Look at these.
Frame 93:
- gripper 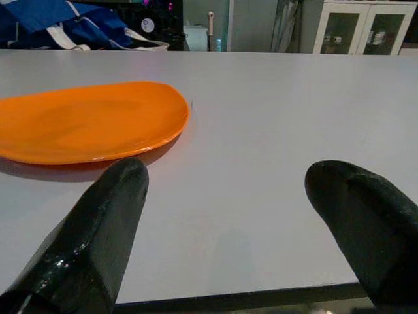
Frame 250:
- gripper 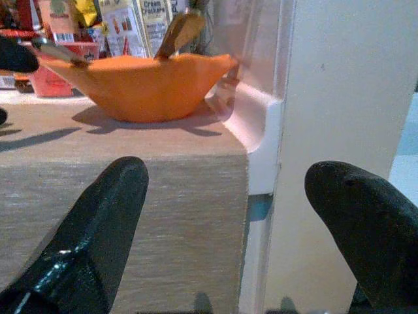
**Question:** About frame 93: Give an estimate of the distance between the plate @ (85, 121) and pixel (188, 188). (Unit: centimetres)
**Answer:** It's about 17.8 cm.

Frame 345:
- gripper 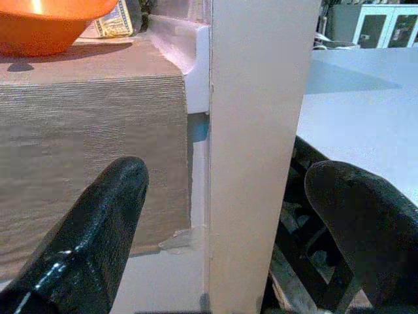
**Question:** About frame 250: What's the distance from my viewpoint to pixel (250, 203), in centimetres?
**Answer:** Around 20.5 cm.

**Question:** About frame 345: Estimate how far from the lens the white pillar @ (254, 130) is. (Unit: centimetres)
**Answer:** 25.2 cm from the camera.

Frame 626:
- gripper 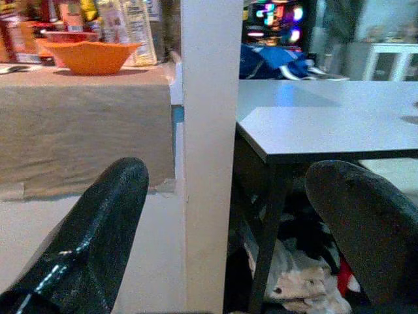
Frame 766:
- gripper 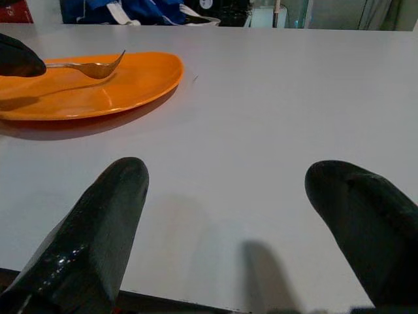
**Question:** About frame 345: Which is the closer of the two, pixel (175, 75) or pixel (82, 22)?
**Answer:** Pixel (175, 75) is in front.

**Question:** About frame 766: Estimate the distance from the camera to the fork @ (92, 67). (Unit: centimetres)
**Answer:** Looks like 31.6 cm.

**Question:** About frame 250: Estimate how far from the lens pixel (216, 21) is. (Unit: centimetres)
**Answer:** About 39.7 cm.

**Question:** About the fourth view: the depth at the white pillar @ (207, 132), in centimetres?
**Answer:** The white pillar @ (207, 132) sits about 48.7 cm away.

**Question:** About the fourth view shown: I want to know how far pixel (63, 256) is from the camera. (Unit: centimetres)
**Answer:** Somewhere near 5.4 cm.

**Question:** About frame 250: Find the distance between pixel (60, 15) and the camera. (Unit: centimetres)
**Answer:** It's roughly 43.5 cm from the lens.

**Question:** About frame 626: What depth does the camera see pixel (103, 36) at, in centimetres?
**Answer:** About 78.0 cm from the camera.

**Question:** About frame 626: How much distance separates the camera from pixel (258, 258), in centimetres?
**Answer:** About 55.4 cm.

